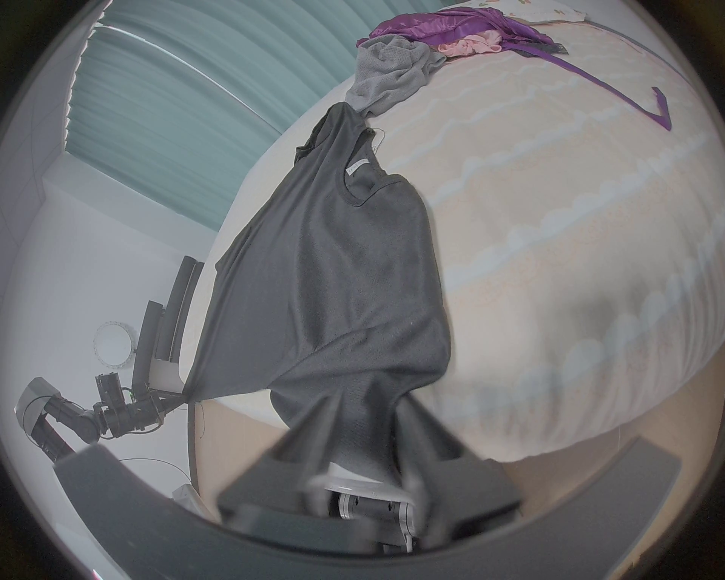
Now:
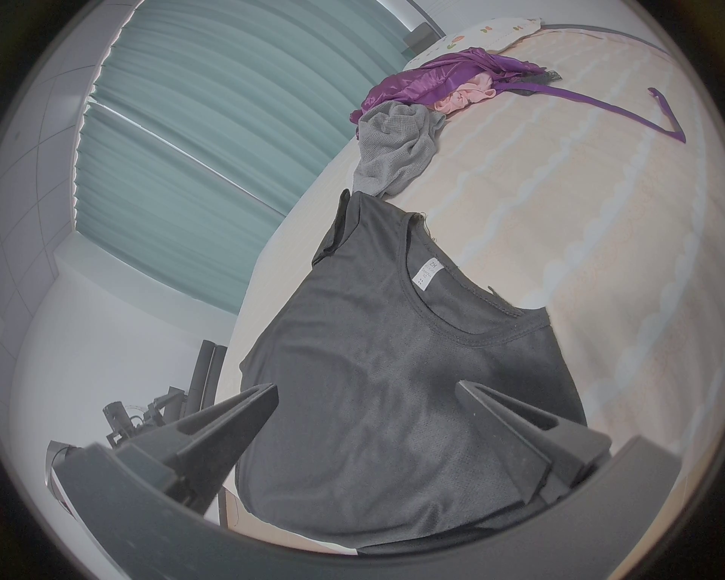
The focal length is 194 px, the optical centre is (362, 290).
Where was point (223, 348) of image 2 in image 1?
[201, 264]
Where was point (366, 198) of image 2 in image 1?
[347, 109]
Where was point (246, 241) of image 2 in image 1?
[238, 157]
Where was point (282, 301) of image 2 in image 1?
[262, 204]
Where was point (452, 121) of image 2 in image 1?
[451, 64]
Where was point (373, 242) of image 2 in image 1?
[345, 148]
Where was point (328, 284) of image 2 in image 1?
[302, 182]
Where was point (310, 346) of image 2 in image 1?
[276, 232]
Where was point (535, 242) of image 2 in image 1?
[464, 148]
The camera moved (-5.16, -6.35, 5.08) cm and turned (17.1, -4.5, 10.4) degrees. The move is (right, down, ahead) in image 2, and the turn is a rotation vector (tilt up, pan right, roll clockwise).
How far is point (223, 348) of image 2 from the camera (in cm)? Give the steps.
In image 1: (201, 264)
Lens distortion: too large to triangulate
Depth ≈ 194.9 cm
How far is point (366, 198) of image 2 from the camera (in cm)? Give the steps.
In image 1: (347, 109)
Lens distortion: too large to triangulate
Depth ≈ 30.9 cm
